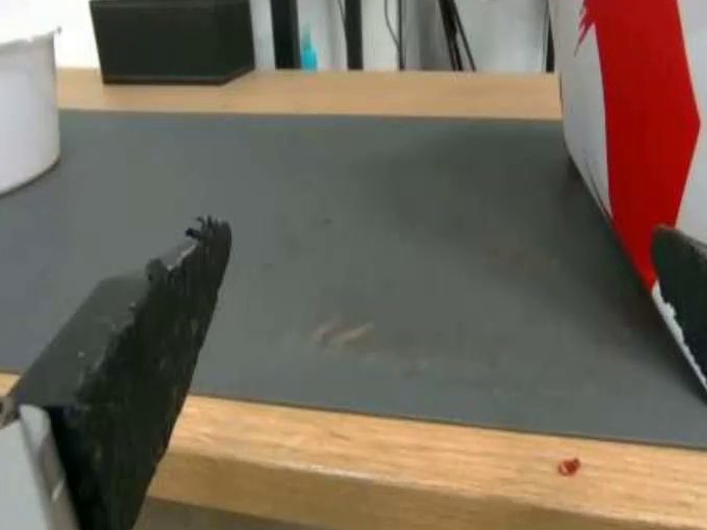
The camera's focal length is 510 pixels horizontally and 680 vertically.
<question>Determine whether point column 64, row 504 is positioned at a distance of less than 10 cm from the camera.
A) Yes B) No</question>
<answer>A</answer>
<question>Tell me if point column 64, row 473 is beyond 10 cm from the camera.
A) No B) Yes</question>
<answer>A</answer>
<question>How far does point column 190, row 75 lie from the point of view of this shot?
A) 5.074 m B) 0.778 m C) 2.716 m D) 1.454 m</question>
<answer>B</answer>
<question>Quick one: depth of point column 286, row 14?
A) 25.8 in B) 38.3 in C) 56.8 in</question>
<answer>B</answer>
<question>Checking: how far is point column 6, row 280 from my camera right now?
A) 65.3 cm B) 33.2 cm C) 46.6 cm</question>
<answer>B</answer>
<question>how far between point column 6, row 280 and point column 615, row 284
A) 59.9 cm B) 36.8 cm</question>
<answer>B</answer>
